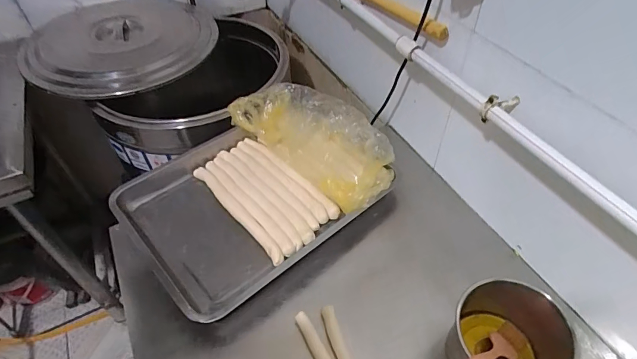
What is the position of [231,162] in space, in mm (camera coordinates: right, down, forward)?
(-178, -35, 794)

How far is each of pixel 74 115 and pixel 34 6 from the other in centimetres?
34.6

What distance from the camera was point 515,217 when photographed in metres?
0.61

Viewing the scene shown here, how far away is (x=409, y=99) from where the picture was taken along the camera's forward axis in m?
0.76

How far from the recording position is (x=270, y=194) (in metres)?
0.72

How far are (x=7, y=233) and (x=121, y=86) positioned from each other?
0.72 metres

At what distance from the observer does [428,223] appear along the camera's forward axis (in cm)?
72.3

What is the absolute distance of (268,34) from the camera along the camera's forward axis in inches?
43.38

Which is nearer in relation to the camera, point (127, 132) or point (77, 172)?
point (127, 132)

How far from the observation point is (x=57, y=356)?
4.256 feet

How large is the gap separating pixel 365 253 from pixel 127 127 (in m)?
0.58

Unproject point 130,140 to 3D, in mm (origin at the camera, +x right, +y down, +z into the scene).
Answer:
(-424, -87, 877)

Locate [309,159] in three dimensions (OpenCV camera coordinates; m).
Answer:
(-0.017, -0.037, 0.742)

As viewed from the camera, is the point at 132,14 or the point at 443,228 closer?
the point at 443,228

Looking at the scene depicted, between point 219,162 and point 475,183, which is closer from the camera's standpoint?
point 475,183

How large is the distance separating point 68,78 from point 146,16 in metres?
0.30

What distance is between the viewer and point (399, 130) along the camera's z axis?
84.4 cm

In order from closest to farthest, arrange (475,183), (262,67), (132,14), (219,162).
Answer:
(475,183) → (219,162) → (132,14) → (262,67)

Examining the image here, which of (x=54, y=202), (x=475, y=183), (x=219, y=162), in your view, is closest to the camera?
(x=475, y=183)

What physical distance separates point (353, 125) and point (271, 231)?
23.8 centimetres

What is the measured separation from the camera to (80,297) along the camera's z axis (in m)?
1.46

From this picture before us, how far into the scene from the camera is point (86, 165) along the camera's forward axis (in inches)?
56.55

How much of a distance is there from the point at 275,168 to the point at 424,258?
0.33 meters
